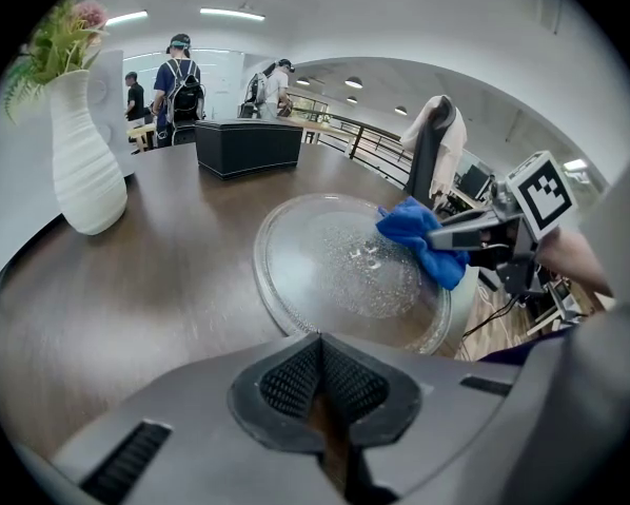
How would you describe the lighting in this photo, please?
Bright indoor lighting from ceiling lights
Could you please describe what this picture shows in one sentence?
A wide-angle view over a dark wooden table shows a gripper holding a blue cloth against a clear round plate, with a white vase of flowers and a black box nearby and several people in the background.
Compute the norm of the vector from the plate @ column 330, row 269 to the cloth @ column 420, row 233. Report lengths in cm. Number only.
14.4
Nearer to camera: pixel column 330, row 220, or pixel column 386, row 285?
pixel column 386, row 285
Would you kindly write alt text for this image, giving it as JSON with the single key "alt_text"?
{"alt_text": "Fisheye view of a gripper wiping a clear round plate with a blue cloth on a dark wooden table, beside a white vase and a black box."}
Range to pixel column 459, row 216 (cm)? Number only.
19.0
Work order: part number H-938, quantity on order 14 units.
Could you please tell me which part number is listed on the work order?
The part number listed is H-938.
